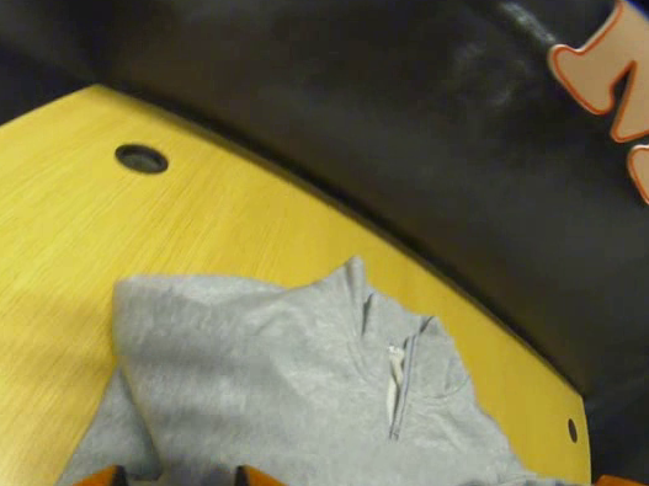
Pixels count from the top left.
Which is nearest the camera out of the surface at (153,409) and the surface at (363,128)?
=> The surface at (153,409).
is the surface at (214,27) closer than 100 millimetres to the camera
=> Nope.
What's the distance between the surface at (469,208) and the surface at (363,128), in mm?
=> 151 millimetres.
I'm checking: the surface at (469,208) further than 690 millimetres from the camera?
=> Nope.
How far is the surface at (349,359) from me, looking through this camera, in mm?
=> 275 millimetres.
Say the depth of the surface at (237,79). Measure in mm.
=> 353 millimetres.
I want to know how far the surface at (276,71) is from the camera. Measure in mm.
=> 346 millimetres.
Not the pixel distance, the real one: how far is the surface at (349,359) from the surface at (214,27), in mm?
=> 343 millimetres.
